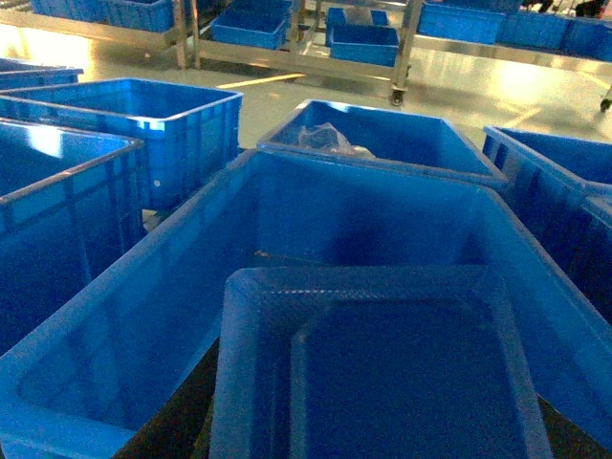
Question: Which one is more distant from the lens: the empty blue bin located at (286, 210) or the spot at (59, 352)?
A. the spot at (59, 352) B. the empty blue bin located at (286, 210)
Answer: B.

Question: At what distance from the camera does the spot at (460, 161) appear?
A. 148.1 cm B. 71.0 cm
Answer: B.

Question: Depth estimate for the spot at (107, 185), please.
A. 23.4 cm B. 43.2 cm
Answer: B.

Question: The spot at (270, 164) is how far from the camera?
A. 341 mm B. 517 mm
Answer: B.

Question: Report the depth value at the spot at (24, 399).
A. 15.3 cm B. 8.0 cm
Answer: A.

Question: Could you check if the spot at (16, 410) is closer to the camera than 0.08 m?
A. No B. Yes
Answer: A.

